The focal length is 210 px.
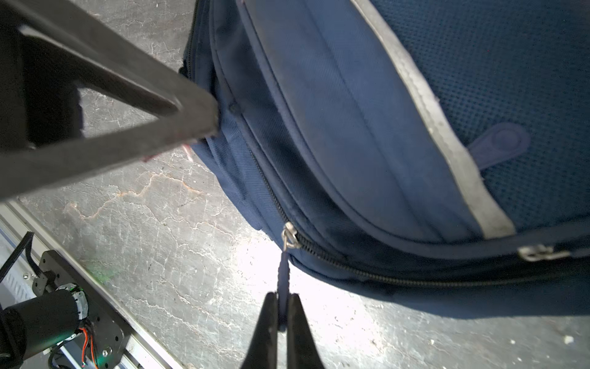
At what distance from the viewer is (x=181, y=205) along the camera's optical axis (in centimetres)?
25.9

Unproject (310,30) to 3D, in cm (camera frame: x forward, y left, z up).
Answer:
(11.2, -1.5, 7.8)

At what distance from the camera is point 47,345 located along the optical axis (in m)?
0.258

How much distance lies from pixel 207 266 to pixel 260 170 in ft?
0.564

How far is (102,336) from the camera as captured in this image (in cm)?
28.2

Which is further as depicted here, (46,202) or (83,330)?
(46,202)

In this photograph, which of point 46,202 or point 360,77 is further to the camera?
point 46,202

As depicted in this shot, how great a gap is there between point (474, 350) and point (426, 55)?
214 millimetres

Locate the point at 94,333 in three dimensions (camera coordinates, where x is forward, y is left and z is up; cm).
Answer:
(28.6, 26.1, -19.3)

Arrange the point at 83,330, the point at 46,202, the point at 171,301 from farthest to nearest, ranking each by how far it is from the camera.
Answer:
the point at 46,202 > the point at 83,330 > the point at 171,301

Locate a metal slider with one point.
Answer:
[289,235]

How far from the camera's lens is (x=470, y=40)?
8.9cm

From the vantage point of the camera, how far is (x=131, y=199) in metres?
0.285

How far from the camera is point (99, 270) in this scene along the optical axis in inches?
11.86

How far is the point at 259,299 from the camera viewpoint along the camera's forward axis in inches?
8.77

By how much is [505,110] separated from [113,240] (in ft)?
1.330

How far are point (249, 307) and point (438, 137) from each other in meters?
0.226

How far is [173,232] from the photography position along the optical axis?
0.262 metres
